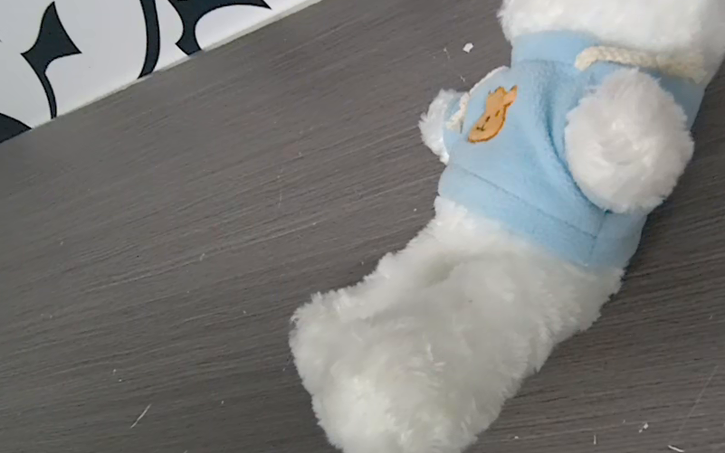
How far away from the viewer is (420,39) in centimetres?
50.1

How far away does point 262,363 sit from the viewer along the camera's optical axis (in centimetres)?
45.8

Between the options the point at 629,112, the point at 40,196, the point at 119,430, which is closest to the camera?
the point at 629,112

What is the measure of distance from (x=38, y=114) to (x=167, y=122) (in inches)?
9.30

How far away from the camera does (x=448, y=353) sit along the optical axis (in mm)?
224

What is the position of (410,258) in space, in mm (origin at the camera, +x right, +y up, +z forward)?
(27, -17, 329)

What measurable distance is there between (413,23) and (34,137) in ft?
1.775

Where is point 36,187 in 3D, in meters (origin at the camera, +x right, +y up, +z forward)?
(-0.351, 0.034, 0.792)

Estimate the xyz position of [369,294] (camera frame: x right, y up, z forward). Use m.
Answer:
(0.006, -0.035, 0.332)

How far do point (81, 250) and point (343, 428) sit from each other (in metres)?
0.522

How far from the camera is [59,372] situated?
0.605 m

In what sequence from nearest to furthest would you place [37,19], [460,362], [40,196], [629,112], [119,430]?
[629,112]
[460,362]
[119,430]
[37,19]
[40,196]

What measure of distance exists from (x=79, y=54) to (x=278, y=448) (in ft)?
1.637

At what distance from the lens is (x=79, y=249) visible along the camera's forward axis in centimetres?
68.0

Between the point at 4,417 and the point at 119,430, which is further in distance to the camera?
the point at 4,417

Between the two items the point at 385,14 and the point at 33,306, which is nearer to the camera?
the point at 385,14

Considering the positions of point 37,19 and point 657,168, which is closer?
point 657,168

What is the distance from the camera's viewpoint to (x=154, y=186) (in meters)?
0.644

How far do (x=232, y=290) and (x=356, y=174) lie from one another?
13.1 cm

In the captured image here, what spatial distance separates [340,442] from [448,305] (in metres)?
0.065

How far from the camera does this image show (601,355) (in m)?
0.303

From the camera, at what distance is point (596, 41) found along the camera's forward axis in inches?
10.78

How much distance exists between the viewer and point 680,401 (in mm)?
269
